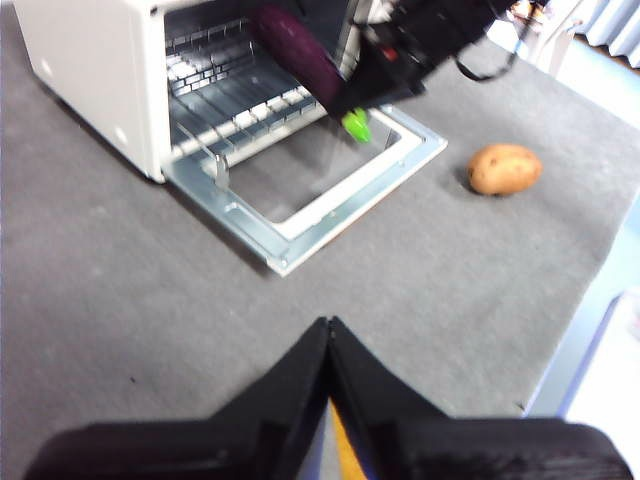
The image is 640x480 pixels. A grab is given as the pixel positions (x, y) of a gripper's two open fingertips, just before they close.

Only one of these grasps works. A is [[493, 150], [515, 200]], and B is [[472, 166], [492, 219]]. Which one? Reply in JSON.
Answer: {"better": "A", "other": "finger_hits_object"}

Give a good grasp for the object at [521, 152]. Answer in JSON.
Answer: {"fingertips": [[471, 152], [532, 192]]}

